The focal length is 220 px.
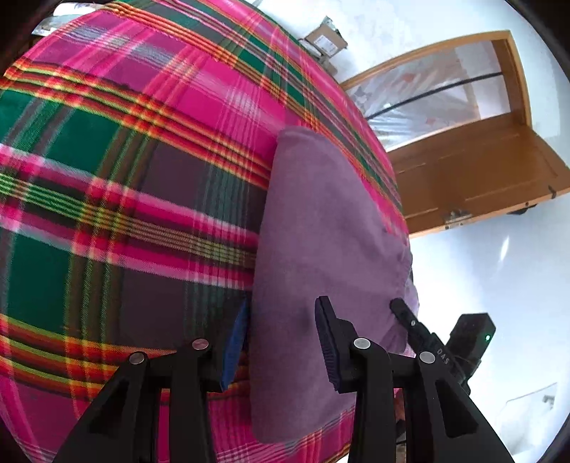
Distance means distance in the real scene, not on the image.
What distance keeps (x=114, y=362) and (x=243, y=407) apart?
0.076m

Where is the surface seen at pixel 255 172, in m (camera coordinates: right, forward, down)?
(-0.020, 0.148, -0.051)

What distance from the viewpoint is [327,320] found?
0.099 metres

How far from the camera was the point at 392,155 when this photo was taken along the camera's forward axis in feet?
5.454

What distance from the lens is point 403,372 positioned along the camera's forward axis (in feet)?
0.207

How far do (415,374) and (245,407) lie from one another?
0.095 meters

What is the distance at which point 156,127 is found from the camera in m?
0.096

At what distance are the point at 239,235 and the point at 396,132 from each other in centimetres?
201.4

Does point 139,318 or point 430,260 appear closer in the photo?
point 139,318

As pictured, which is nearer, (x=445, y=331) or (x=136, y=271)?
(x=136, y=271)

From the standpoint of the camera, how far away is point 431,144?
137.8cm

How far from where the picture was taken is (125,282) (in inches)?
2.95

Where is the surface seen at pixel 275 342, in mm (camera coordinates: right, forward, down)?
(-5, 121, 58)

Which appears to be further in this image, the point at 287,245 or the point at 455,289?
the point at 455,289

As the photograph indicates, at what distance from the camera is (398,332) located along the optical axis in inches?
8.70

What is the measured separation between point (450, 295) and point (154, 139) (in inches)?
58.82

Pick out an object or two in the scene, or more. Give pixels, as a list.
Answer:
- purple garment (320, 228)

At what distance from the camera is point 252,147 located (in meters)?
0.151
